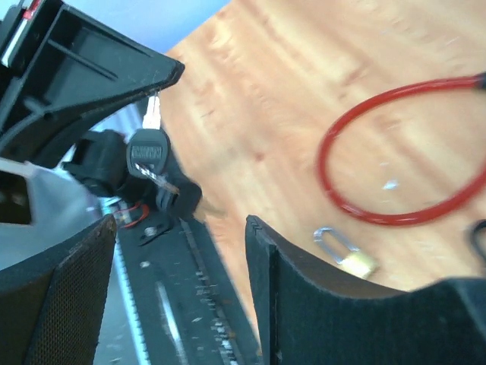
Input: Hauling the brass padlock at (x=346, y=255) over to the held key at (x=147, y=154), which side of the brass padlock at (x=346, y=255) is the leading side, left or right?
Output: Left
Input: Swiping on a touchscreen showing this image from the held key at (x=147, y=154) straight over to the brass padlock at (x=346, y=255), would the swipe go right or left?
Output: Right
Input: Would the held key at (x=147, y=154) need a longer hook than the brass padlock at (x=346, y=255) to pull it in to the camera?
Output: No
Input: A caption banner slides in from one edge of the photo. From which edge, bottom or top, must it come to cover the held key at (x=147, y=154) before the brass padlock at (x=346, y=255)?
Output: Top
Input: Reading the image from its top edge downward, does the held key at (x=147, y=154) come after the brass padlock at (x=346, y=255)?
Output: No
